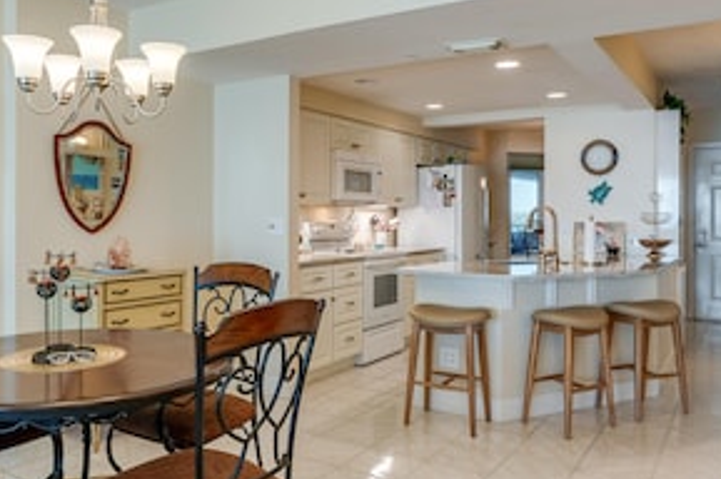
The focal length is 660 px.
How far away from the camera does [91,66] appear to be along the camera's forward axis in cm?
227

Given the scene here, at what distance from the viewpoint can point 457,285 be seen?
4.44 meters

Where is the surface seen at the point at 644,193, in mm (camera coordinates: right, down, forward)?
(2678, -450, 6551)

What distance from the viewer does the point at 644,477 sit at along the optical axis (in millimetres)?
3329

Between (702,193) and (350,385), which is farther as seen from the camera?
(702,193)

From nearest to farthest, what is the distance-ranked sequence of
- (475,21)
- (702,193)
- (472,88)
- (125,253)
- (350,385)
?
(475,21) → (125,253) → (350,385) → (472,88) → (702,193)

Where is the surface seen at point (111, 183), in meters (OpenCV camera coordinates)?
(-1.57, -0.35, 4.05)

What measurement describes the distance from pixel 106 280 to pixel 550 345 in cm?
277

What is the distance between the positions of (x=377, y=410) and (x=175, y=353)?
2.39 metres

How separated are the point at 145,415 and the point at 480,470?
172cm

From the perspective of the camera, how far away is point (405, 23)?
135 inches

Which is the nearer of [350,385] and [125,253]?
[125,253]

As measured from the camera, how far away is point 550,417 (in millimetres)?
4281

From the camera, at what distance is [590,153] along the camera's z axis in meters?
6.88

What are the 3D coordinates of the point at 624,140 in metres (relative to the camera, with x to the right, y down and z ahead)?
(2.55, -0.97, 6.69)

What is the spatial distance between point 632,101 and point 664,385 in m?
2.51

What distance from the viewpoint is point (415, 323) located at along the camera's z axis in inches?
164

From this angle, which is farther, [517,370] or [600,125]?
[600,125]

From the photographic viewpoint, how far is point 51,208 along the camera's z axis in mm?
3711

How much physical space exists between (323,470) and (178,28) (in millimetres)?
2695

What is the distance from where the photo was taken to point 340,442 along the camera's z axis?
3.79m

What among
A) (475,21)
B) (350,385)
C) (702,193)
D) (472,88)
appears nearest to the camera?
(475,21)

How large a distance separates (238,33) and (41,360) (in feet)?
7.40
